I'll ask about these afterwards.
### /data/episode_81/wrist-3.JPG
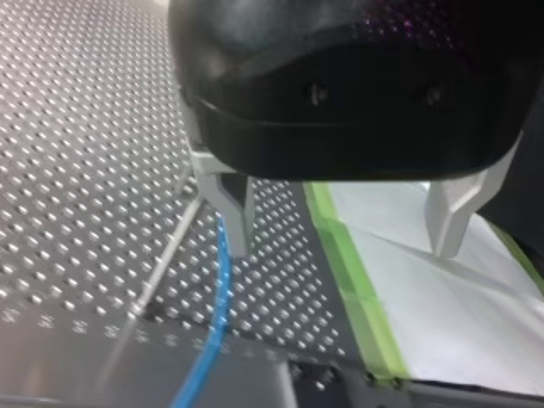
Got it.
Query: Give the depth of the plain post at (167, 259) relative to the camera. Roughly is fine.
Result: about 0.34 meters
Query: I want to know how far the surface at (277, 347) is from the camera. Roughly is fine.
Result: about 0.41 meters
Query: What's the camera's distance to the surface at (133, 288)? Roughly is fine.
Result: about 0.38 meters
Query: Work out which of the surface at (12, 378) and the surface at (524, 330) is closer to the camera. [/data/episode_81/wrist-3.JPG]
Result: the surface at (12, 378)
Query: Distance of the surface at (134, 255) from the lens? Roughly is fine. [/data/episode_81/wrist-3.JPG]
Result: about 0.41 meters
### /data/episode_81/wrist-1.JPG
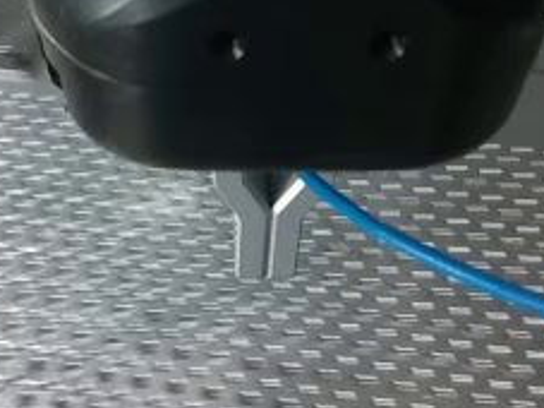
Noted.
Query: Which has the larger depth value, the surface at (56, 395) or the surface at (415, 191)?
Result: the surface at (415, 191)
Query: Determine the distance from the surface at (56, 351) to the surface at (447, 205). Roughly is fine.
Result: about 0.25 meters
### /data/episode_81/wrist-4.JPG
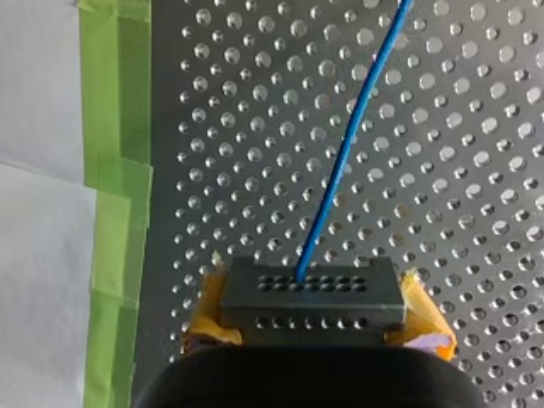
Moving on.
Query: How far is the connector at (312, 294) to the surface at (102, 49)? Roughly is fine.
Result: about 0.29 meters
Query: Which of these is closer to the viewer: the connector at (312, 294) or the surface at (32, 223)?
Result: the connector at (312, 294)
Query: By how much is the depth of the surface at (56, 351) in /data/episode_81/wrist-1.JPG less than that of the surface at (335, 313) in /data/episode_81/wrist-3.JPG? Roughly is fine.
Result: 0.07 meters
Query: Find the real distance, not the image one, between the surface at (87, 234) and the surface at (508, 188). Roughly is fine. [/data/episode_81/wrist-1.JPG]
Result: about 0.26 meters
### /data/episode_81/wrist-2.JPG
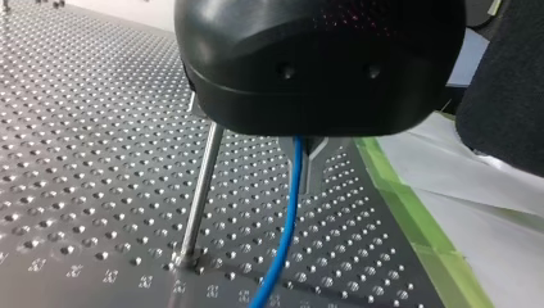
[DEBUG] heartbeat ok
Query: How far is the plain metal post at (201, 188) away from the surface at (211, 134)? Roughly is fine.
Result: about 0.04 meters
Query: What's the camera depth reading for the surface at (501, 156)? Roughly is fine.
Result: about 0.76 meters
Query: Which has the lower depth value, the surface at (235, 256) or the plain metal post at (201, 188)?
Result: the plain metal post at (201, 188)
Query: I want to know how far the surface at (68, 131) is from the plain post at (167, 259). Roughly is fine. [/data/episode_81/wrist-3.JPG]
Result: about 0.21 meters
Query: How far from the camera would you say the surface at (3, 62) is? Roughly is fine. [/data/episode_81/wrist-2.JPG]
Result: about 0.44 meters
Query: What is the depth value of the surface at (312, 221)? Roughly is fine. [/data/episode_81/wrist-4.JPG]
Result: about 0.34 meters
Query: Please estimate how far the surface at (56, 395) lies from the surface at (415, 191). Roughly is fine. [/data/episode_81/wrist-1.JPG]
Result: about 0.25 meters
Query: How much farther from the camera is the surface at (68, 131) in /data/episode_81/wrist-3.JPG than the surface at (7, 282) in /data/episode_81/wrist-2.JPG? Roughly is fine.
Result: 0.29 meters
